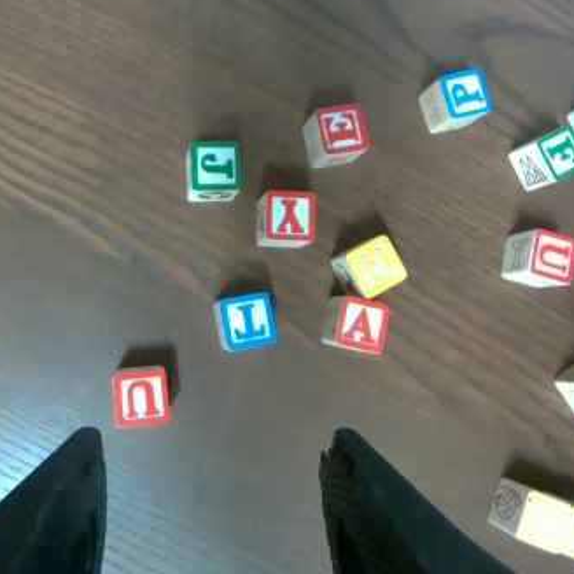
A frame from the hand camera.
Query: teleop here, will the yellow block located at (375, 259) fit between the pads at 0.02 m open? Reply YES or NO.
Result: NO
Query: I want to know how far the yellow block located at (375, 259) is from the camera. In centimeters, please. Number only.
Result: 34
